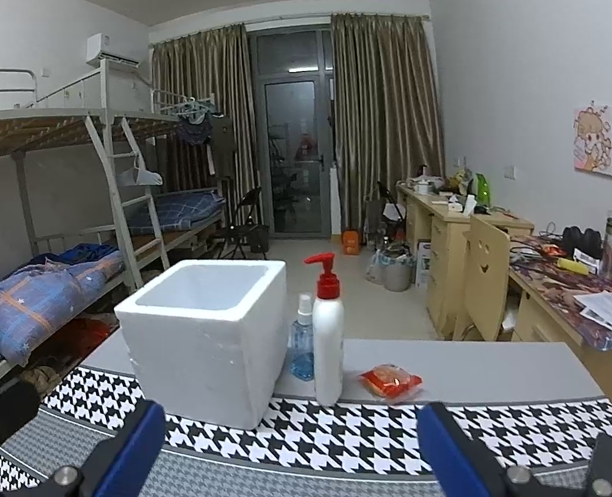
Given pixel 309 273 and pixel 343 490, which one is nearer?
pixel 343 490

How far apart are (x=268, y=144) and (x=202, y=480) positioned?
13.053 feet

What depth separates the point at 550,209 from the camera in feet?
4.813

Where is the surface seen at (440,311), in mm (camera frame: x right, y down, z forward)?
(810, 352, 1896)

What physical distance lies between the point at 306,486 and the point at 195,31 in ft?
14.994

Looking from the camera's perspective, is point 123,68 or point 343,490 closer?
point 343,490

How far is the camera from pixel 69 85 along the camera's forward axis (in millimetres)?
1696

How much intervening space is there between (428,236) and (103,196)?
3039 mm

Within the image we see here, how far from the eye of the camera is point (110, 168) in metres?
1.673

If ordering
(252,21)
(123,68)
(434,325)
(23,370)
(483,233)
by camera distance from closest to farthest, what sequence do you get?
(483,233) < (23,370) < (434,325) < (123,68) < (252,21)

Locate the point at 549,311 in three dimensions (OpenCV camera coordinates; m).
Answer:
(0.613, 0.126, 0.685)

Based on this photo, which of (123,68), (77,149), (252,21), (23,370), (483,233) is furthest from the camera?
(252,21)

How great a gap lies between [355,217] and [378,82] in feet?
5.269

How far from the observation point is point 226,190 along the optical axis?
3915 millimetres

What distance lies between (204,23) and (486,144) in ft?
11.329

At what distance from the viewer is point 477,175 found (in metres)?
2.406

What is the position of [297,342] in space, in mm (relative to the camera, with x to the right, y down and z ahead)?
(-11, 133, 468)

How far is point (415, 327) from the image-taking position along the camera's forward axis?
2.070 metres

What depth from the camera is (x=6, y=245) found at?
1772mm

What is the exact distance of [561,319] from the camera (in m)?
0.620

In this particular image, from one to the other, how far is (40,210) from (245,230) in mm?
1925

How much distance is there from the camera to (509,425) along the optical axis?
1.122ft
